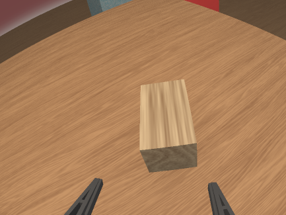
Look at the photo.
**distance from the block at <166, 127> to point <47, 169>?**
19.9 centimetres or so.

**Point <266, 167> — depth?**
Depth: 23.6 centimetres.

**Along the viewing direction, how far away is the block at <166, 127>?**
The depth is 24.5 centimetres.

**What's the distance from my viewpoint to point <47, 169>?**
About 30.3 centimetres from the camera.

**Estimate the camera's range to point <47, 141>.**
I'd estimate 34.2 centimetres.

**What's the distance to point <258, 39> from the camera position?**
Roughly 42.4 centimetres from the viewpoint.

